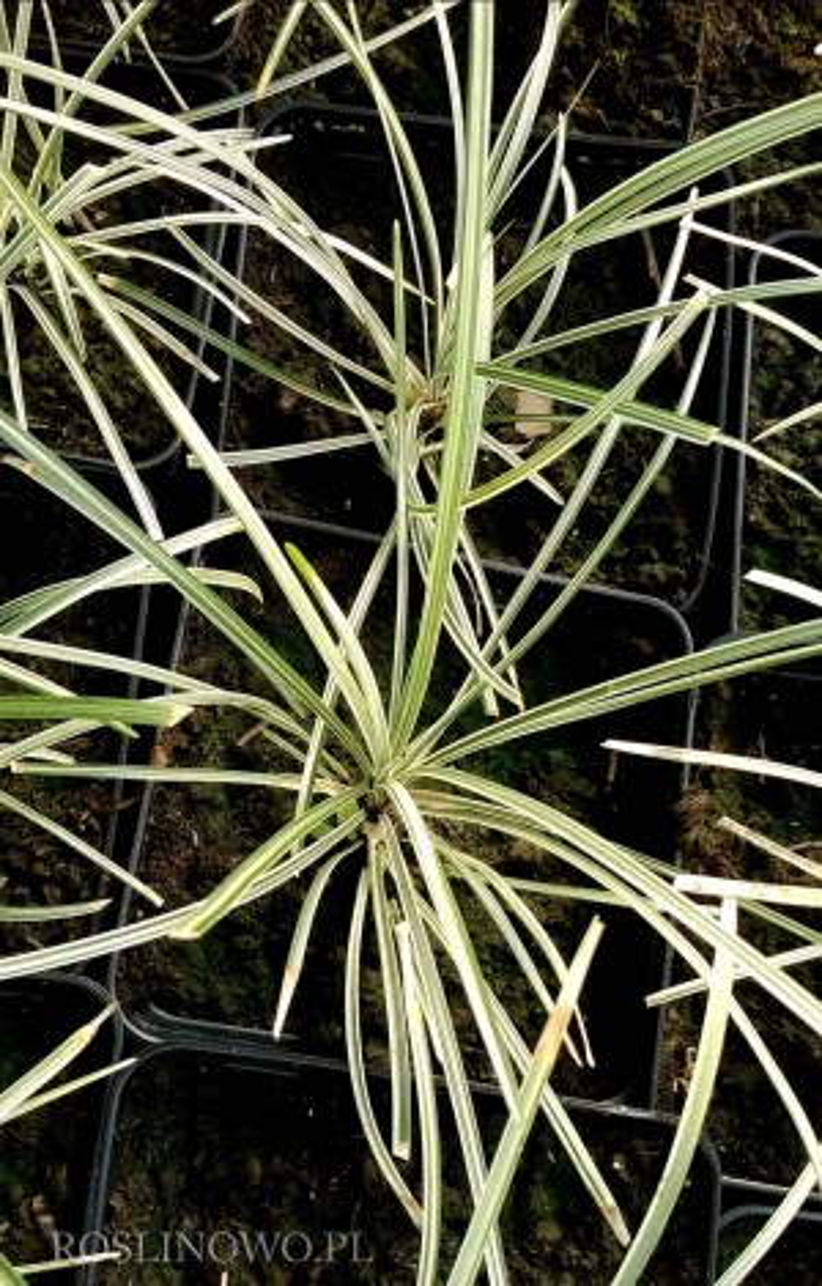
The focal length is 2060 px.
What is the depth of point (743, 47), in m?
0.395
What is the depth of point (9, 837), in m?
0.325
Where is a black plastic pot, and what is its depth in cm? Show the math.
Position in the image: (247, 818)
Edge pixels: (127, 917), (686, 730)
Span in the image = sqrt((686 - 127)**2 + (917 - 730)**2) = 589 px
Actual span ~ 9.5 cm
Distance from the camera = focal length * actual span / span in the image = 2060 * 9.5 / 589 = 33.2 cm
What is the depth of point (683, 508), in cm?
36.1
